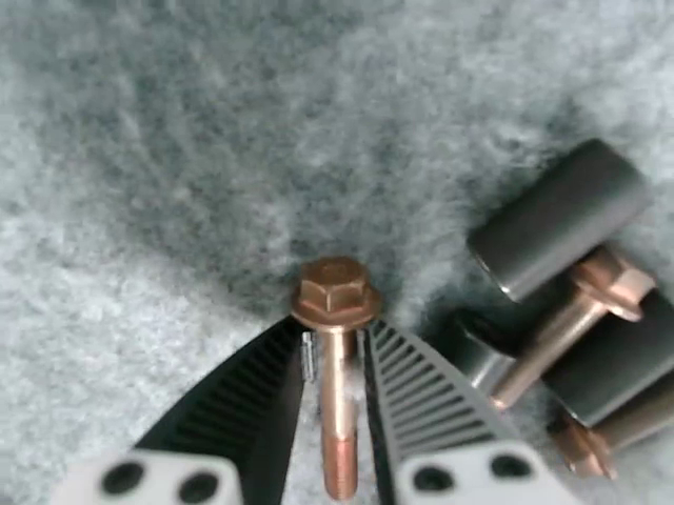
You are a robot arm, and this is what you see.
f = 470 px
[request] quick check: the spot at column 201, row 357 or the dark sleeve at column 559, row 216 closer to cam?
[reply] The dark sleeve at column 559, row 216
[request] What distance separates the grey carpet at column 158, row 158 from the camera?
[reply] 10.0 centimeters
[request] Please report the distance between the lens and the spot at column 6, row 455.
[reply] 13.3 centimeters
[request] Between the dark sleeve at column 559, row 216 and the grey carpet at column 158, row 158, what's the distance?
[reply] 8.2 centimeters
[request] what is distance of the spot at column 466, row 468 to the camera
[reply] 7.3 centimeters
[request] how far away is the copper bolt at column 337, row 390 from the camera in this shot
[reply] 11.1 centimeters
